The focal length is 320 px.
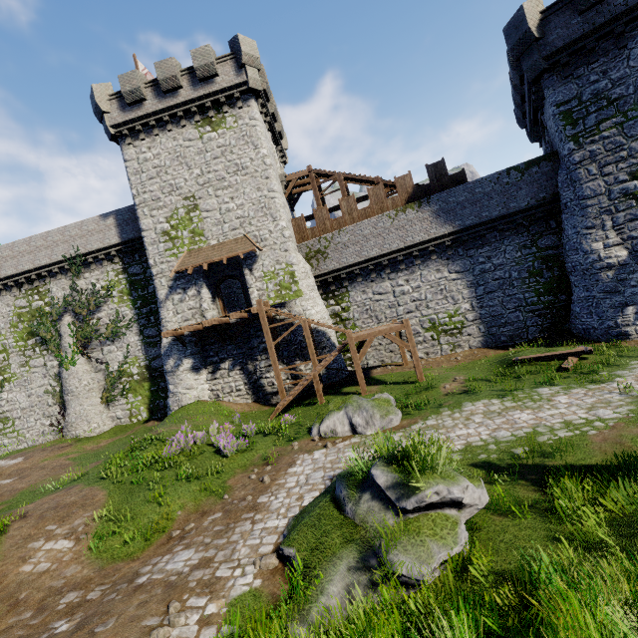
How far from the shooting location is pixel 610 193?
50.3 feet

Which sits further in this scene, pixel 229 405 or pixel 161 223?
pixel 161 223

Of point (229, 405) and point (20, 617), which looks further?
point (229, 405)

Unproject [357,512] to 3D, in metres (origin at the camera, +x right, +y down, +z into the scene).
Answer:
(0.74, 3.74, 6.15)

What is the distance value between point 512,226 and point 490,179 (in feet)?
10.0

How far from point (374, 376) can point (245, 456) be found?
956 cm

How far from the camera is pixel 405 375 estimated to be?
18.3 metres

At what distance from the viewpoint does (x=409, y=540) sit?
518 cm

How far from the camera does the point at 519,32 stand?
15.9 metres

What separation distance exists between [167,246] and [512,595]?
23.1m

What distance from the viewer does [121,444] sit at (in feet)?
68.3

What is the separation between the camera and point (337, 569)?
17.1 feet

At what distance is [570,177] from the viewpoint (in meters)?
16.3

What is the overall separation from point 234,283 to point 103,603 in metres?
25.1

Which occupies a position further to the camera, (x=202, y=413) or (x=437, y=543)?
(x=202, y=413)

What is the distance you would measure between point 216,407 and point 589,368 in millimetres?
18374

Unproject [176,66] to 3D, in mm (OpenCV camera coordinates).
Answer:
(-9233, -16426, 20734)

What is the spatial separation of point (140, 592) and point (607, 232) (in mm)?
21955

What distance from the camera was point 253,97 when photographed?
2128 centimetres

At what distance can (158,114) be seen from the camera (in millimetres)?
21203

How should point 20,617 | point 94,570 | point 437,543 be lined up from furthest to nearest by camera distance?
point 94,570 → point 20,617 → point 437,543

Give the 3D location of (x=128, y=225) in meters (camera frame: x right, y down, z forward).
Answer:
(-14.61, -7.14, 24.42)

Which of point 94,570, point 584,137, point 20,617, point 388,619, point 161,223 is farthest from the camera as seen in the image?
point 161,223
